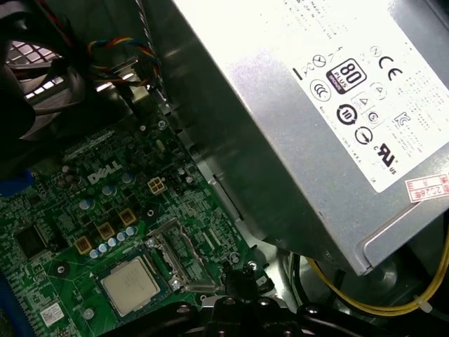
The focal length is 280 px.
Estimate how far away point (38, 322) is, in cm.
19.5
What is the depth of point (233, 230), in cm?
21.9
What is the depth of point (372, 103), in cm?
8.8
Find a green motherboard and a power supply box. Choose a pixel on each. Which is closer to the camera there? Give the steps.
Green motherboard: pixel (119, 233), depth ~ 20.2 cm
Power supply box: pixel (311, 102), depth ~ 8.6 cm
Compare the depths: 8.6 < 20.2
Closer: power supply box
